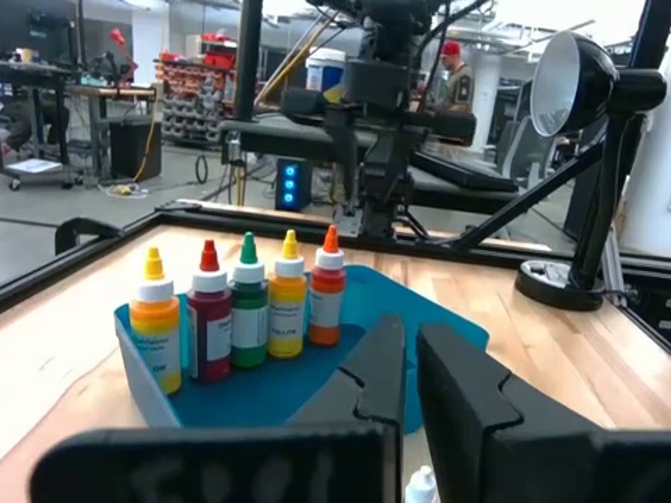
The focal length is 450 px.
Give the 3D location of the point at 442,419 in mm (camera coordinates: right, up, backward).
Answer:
(19, -30, -79)

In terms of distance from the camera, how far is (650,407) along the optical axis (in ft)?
1.45

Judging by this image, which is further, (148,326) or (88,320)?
(88,320)

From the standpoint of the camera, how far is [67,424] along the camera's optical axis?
1.194ft

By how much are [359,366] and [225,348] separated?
347mm

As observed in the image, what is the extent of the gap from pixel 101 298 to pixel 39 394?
180mm

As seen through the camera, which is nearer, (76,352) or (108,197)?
(76,352)

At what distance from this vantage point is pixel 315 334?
1.548 feet

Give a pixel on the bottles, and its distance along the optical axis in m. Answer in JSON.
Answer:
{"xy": [326, 303], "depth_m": 0.459}

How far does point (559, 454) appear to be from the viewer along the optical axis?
42 millimetres

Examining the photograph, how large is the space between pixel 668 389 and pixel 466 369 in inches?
21.66

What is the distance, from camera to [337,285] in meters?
0.45

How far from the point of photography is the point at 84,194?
3.51 metres

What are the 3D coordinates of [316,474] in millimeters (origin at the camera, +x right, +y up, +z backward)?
(-1, -18, -36)

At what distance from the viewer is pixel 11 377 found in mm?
411

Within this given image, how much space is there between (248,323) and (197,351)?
47 millimetres

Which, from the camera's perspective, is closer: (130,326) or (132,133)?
(130,326)

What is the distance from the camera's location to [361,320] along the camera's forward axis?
49.5 centimetres
